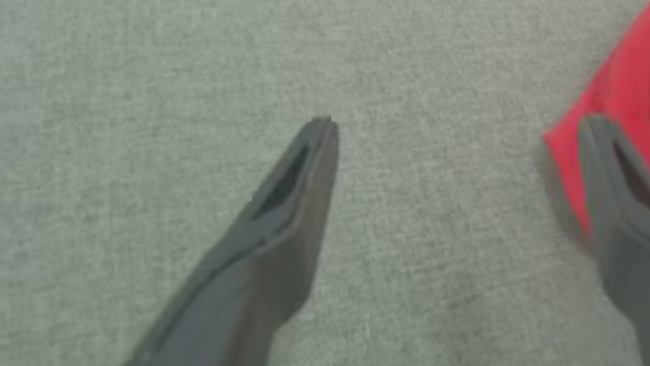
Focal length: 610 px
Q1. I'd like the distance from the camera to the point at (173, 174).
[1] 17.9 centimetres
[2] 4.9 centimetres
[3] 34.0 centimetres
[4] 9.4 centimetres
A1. 1

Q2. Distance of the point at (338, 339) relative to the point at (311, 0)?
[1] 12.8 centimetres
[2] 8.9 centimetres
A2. 1

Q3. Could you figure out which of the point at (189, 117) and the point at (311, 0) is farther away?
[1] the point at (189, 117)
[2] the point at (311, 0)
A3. 2

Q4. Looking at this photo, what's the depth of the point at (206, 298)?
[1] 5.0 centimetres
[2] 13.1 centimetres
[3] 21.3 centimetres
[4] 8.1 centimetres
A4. 4

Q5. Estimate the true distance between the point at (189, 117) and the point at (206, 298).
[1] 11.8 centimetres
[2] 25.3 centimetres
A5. 1

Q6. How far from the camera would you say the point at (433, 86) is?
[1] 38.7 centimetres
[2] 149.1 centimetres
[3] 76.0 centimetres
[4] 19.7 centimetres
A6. 4

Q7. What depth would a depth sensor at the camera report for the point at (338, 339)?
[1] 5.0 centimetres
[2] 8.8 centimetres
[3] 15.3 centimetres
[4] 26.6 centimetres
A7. 3

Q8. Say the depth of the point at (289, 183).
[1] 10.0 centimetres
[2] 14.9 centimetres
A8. 1

